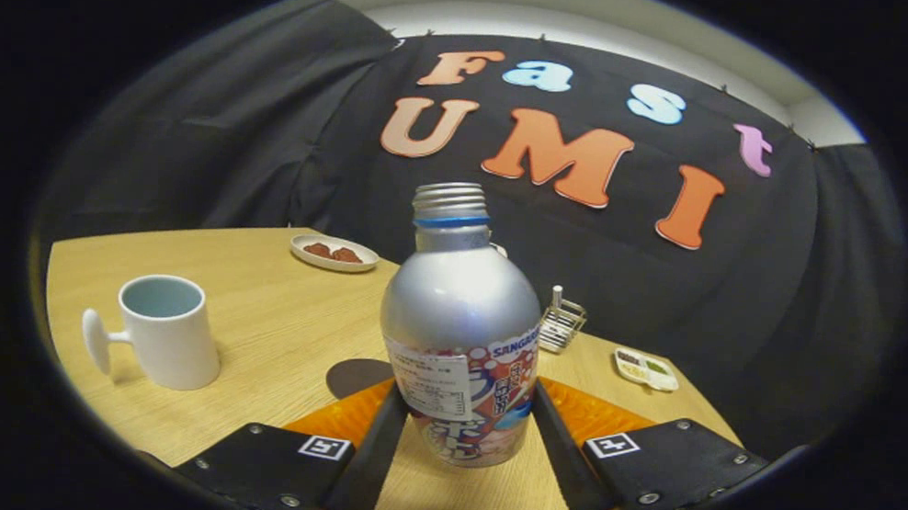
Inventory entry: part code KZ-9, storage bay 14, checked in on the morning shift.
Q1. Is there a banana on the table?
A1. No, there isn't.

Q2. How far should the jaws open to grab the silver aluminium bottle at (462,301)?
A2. Approximately 6.1 cm.

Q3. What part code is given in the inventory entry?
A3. KZ-9

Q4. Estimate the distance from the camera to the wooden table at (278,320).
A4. Approximately 32.7 cm.

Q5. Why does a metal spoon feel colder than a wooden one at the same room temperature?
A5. Metal conducts heat away from your hand faster than wood does.

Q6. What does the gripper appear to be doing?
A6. It seems to be grasping a silver bottle on the table.

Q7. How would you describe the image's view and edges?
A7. Wide fisheye view with dark edges

